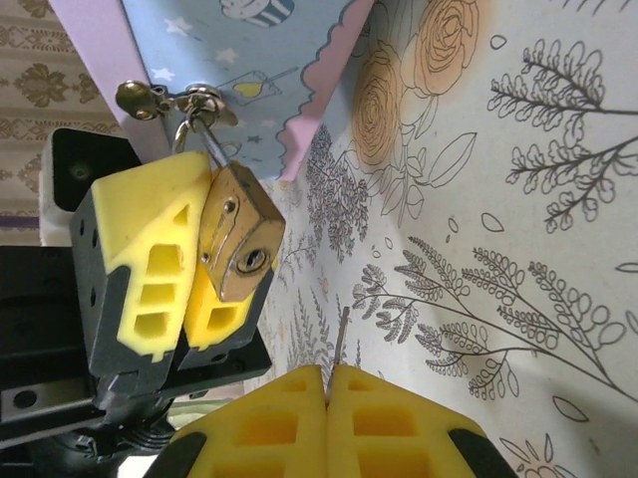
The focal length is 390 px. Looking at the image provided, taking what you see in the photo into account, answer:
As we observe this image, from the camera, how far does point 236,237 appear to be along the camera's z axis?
0.102 m

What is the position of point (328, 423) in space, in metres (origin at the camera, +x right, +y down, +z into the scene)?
(0.001, 0.032, 0.066)

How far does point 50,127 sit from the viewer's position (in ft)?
2.005

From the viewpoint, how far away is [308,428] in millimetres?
64

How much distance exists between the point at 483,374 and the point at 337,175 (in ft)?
0.352

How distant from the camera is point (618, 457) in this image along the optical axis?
59mm

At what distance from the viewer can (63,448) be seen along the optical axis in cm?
17.2

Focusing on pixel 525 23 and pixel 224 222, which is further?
pixel 224 222

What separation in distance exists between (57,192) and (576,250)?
18.7 centimetres

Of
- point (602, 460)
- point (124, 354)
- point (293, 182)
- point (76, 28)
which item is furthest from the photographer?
point (293, 182)

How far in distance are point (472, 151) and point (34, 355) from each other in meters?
0.148

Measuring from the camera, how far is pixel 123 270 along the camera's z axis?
106mm

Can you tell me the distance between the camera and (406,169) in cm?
11.5

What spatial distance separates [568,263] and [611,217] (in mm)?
10

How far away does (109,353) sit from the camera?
0.381 feet

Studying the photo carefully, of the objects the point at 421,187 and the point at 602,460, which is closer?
the point at 602,460

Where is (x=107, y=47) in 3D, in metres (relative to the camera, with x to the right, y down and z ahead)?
(-0.055, -0.049, 0.099)

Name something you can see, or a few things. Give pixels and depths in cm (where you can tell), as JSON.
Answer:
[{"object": "brass padlock", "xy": [239, 233], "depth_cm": 10.1}, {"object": "pale blue tin box", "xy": [262, 60], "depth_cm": 10.9}, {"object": "key", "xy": [341, 339]}]
